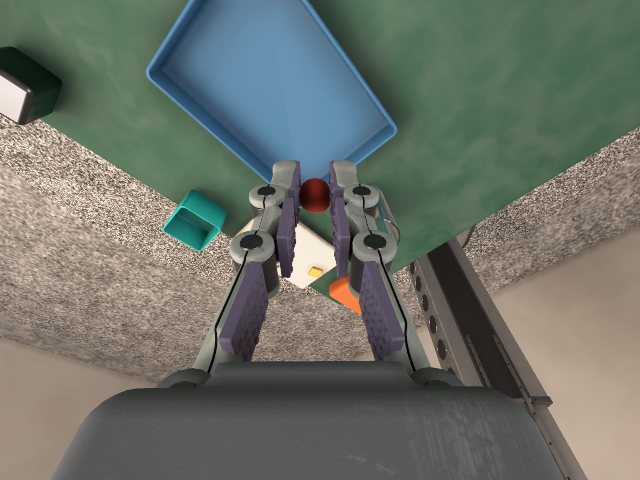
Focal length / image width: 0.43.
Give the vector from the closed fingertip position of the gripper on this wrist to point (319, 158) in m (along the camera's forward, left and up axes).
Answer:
(0.235, -0.002, 0.086)

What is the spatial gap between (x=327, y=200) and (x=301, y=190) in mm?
14

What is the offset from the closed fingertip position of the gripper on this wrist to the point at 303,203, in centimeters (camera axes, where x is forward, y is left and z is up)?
(0.6, 0.6, -0.2)

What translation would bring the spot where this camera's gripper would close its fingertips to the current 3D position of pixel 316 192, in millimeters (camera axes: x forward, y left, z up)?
(2, -1, 3)

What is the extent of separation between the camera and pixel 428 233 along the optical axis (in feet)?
1.520

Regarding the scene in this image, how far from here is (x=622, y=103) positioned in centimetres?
33.7

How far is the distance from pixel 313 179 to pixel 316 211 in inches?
0.64

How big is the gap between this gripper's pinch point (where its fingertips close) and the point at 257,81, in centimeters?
24.3

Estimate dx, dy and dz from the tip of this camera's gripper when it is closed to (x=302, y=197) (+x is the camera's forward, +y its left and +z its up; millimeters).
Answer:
(5, 6, 1)

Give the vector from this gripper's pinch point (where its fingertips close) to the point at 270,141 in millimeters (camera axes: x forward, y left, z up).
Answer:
(219, 59, 103)

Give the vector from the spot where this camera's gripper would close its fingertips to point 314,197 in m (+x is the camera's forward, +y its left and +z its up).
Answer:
(0.002, 0.000, 0.001)

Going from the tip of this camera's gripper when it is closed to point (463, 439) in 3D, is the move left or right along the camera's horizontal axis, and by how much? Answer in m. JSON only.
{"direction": "right", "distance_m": 0.024}

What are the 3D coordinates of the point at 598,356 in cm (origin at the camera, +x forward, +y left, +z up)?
(137.8, -134.1, -56.1)

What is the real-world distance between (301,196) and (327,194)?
1.3 cm

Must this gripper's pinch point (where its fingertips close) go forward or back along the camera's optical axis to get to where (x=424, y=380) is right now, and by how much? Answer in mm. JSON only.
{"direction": "back", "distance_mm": 76}

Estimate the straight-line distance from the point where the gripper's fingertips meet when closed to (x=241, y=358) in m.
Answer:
0.082

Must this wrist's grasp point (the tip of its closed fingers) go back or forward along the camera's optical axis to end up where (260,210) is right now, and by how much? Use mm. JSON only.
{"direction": "back", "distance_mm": 20}

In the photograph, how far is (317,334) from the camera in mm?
2218

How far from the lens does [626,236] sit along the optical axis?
1549mm

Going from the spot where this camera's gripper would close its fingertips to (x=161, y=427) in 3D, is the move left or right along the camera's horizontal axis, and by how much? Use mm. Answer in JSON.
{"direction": "left", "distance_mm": 22}
